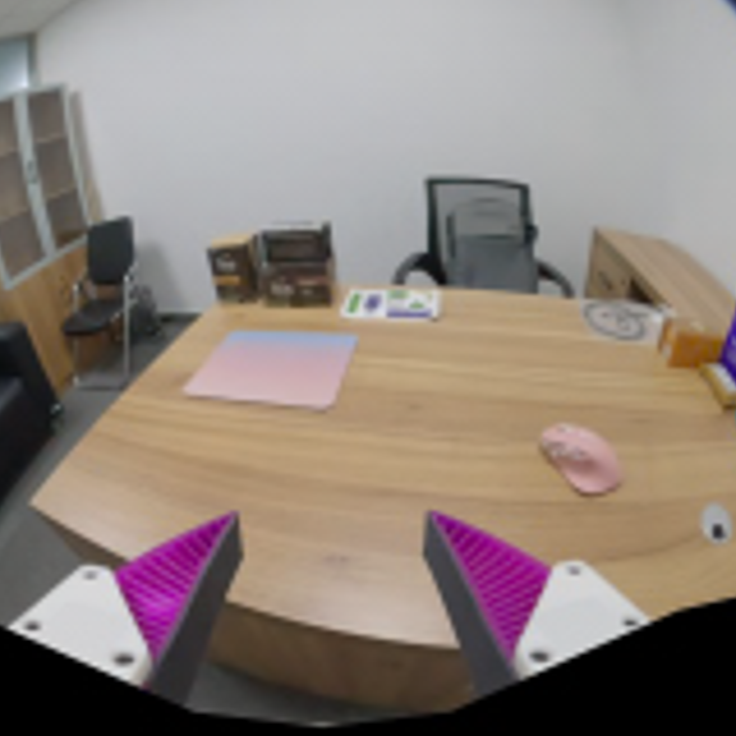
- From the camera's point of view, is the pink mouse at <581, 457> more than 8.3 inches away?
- yes
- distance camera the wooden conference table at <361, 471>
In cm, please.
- 47.4 centimeters
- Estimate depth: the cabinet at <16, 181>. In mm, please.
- 1343 millimeters
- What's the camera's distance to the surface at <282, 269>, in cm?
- 81.1 centimeters
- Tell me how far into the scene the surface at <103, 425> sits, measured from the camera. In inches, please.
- 21.7 inches
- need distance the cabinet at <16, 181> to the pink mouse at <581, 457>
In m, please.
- 2.584 meters
